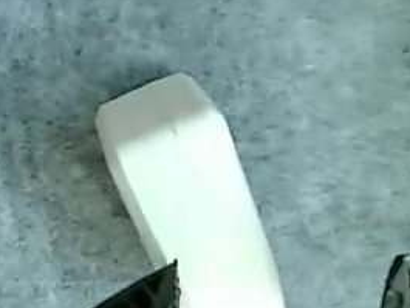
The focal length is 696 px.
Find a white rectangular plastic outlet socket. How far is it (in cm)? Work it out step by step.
Pixel: (184, 204)
Edges: (141, 241), (250, 194)
Span in the image = √((250 - 141)² + (241 - 194)²) = 119 px
Actual span ≈ 2.3 cm
Depth = focal length · actual span / span in the image = 696 · 2.3 / 119 = 13.5 cm
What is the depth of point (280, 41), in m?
0.145
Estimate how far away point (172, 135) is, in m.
0.121
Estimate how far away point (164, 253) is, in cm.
12.7
